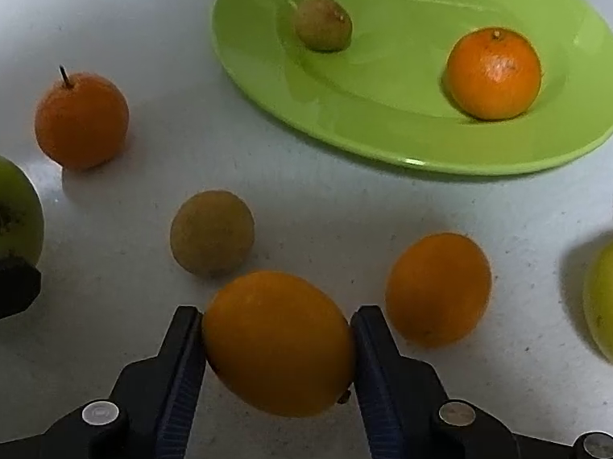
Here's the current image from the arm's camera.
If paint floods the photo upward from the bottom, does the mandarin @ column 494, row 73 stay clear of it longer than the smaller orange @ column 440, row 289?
yes

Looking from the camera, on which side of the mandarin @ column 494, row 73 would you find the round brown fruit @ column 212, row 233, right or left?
left

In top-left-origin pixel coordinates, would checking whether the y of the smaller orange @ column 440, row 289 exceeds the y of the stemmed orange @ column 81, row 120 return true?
yes

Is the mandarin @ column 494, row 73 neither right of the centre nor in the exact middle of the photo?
no

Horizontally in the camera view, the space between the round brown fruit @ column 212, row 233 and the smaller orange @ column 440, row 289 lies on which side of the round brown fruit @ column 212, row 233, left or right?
right

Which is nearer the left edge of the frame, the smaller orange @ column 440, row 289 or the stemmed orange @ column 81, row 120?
the stemmed orange

